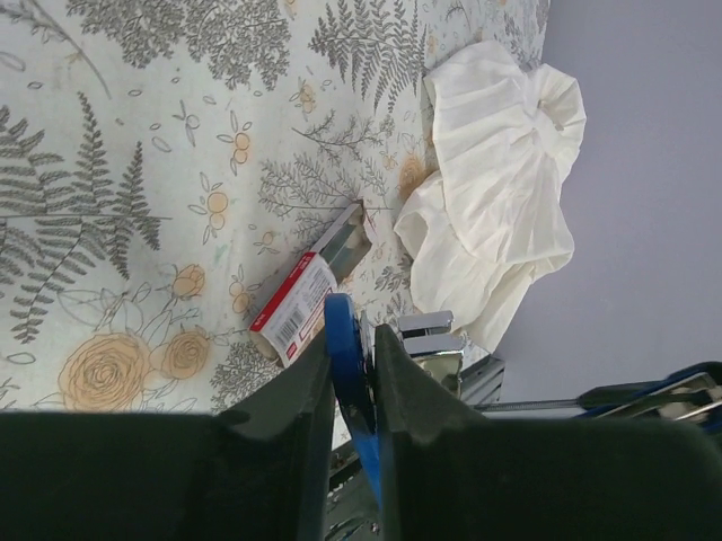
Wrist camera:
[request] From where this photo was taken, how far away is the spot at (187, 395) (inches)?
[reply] I'd estimate 9.4 inches.
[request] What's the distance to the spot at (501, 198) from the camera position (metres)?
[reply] That's 0.481 metres.
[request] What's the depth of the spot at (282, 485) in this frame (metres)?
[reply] Approximately 0.061 metres.
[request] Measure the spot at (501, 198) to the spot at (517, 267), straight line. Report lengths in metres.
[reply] Approximately 0.103 metres.
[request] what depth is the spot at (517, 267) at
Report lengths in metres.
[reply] The spot at (517, 267) sits about 0.540 metres away.
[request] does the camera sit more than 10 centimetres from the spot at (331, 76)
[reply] Yes.
